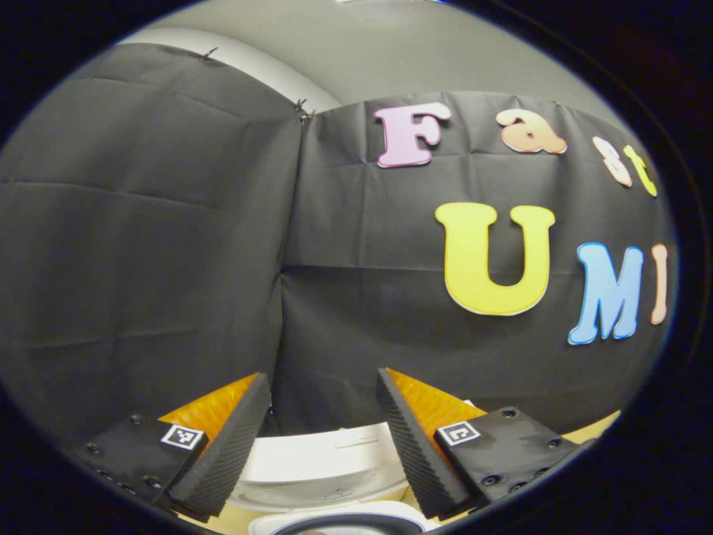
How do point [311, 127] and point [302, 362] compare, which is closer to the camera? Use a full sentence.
Comparing point [311, 127] with point [302, 362], the nearer to the camera is point [302, 362].

